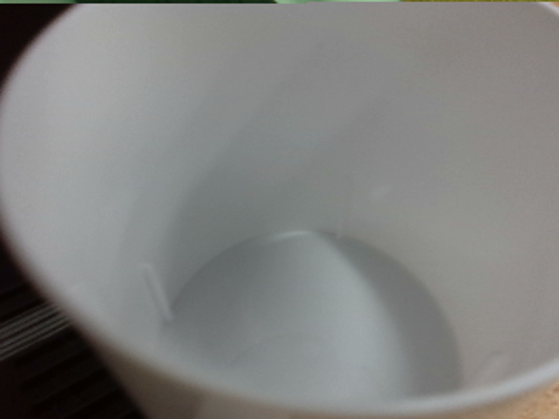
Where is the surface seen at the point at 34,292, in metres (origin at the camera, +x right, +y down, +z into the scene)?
(-0.063, 0.021, 0.134)

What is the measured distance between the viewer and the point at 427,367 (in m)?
0.125

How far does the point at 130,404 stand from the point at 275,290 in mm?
42

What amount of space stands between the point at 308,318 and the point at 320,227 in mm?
24

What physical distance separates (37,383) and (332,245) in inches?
3.01

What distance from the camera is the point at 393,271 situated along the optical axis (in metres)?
0.137

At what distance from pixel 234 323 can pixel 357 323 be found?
30 mm

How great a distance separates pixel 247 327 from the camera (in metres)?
0.129

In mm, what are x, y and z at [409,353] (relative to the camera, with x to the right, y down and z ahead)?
(29, 34, 127)

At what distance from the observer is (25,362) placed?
0.123 m

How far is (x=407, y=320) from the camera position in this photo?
0.131 meters

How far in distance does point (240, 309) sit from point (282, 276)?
0.044 ft

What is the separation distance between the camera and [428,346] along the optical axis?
12.7cm

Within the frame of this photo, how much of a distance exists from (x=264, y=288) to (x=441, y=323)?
0.043m

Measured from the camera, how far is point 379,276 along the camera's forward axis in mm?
136

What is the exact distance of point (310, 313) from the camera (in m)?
0.132

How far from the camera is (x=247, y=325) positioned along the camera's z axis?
0.130 meters

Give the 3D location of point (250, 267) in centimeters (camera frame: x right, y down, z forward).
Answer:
(-1.0, 1.5, 13.6)
